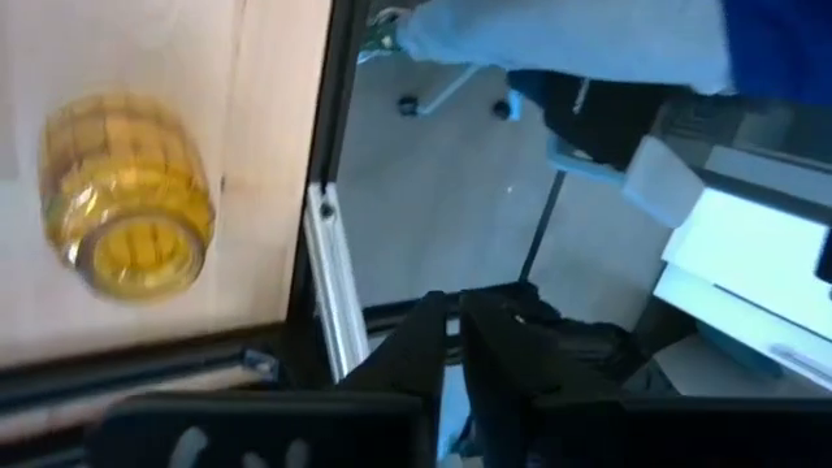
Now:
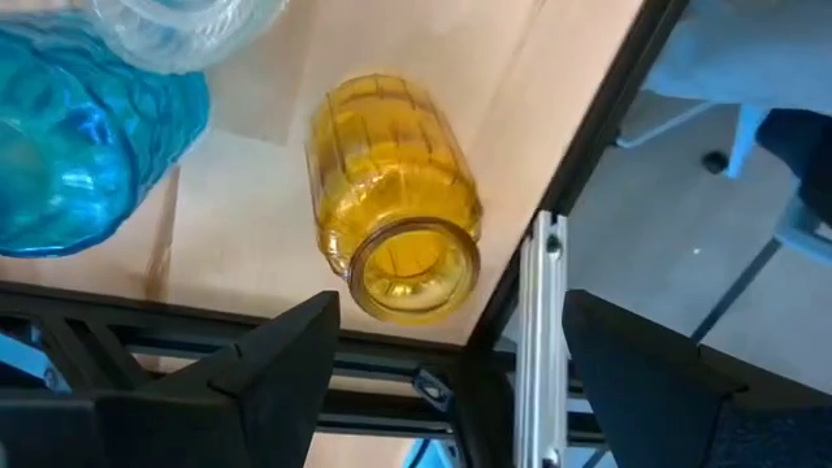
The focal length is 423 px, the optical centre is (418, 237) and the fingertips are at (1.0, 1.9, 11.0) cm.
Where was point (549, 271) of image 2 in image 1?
[328, 233]
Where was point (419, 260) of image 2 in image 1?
[159, 250]
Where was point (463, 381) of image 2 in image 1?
[287, 348]
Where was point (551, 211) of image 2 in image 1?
[319, 182]
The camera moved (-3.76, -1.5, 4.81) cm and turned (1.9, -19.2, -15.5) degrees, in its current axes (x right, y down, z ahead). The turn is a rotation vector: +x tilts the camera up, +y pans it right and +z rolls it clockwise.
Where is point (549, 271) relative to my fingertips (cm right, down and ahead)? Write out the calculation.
In image 1: (328, 233)
Lens distortion: small
Corrected for the turn = (328, 233) rotated by (-1.9, 19.2, 15.5) degrees = (472, 242)
Parallax in x = 472 − 549 = -77 px
Pixels from centre = 472 − 418 = 54 px
Depth = (focal length × move right − pixels from centre × move ahead) ÷ parallax = (423 × (-3.76) − 54 × 4.81) ÷ (-77) = (-1590.48 − 259.74) ÷ (-77) = -1850.22 ÷ (-77) = 24.0 cm
Right of the camera = (x − centre x) × depth ÷ focal length = (549 − 418) × 24.0 ÷ 423 = 7.4 cm
Down from the camera = (y − centre y) × depth ÷ focal length = (271 − 237) × 24.0 ÷ 423 = 1.9 cm
Offset = (right, down, depth) − fingertips = (7.4, 1.9, 24.0) − (1.0, 1.9, 11.0) = (6.4, 0.0, 13.0) cm
Is that point where the fingertips would close? no
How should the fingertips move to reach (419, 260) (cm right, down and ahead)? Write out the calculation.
In image 1: (159, 250)
Lens distortion: small
Corrected for the turn = (159, 250) rotated by (-1.9, 19.2, 15.5) degrees = (328, 218)
Parallax in x = 328 − 419 = -91 px
Pixels from centre = 328 − 418 = -90 px
Depth = (focal length × move right − pixels from centre × move ahead) ÷ parallax = (423 × (-3.76) − (-90) × 4.81) ÷ (-91) = (-1590.48 − (-432.9)) ÷ (-91) = -1157.58 ÷ (-91) = 12.7 cm
Right of the camera = (x − centre x) × depth ÷ focal length = (419 − 418) × 12.7 ÷ 423 = 0.0 cm
Down from the camera = (y − centre y) × depth ÷ focal length = (260 − 237) × 12.7 ÷ 423 = 0.7 cm
Offset = (right, down, depth) − fingertips = (0.0, 0.7, 12.7) − (1.0, 1.9, 11.0) = (-1.0, -1.2, 1.7) cm
Is that point where the fingertips would close? no
